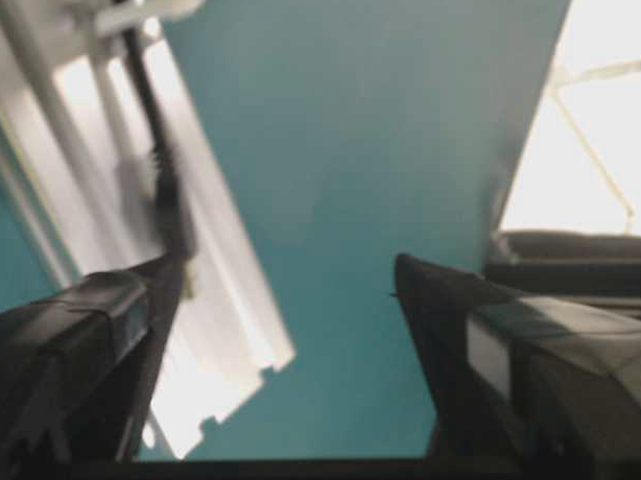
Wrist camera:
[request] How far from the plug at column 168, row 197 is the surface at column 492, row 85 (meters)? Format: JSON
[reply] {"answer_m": 0.260}
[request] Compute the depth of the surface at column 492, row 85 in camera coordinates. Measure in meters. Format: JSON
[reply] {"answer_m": 0.406}
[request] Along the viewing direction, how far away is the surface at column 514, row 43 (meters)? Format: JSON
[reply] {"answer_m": 0.425}
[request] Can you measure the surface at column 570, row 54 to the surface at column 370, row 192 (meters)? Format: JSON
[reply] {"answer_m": 0.246}
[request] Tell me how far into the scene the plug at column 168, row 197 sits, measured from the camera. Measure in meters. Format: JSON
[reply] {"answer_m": 0.213}
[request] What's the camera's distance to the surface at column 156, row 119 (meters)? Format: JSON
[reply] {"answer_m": 0.214}
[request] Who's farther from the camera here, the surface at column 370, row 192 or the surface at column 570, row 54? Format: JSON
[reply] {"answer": "surface at column 570, row 54"}
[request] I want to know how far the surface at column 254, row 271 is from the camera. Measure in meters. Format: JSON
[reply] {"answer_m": 0.243}
